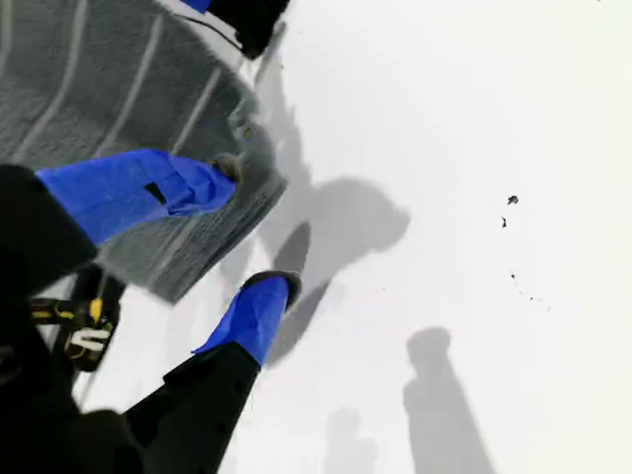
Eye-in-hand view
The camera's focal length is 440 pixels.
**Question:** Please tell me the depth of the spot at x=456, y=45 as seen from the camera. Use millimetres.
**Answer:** Approx. 219 millimetres.

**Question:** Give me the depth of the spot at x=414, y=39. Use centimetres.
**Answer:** Approx. 25.6 centimetres.

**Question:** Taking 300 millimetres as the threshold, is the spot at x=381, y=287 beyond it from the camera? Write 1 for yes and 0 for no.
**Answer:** 0

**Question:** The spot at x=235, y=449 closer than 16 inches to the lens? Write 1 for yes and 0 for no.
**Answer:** 1

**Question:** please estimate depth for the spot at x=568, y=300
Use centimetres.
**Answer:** Approx. 12.9 centimetres.

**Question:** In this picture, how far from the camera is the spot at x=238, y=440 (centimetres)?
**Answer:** Approx. 26.0 centimetres.

